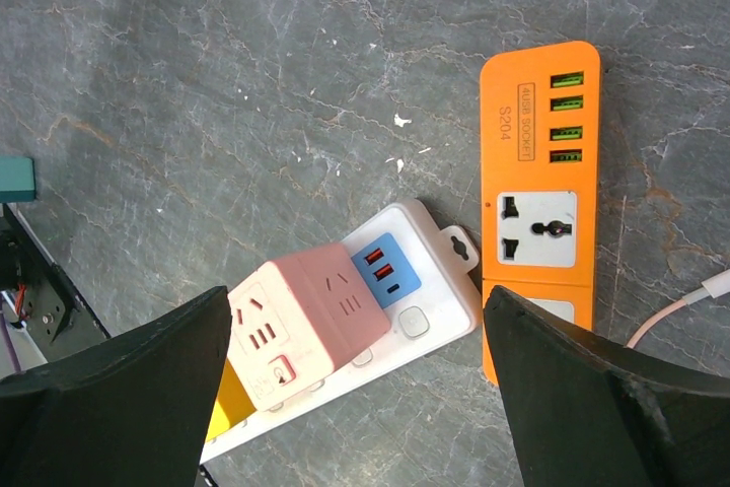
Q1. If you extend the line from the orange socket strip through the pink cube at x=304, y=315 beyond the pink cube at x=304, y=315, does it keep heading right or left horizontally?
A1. left

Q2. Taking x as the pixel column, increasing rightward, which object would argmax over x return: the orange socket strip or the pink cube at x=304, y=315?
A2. the orange socket strip

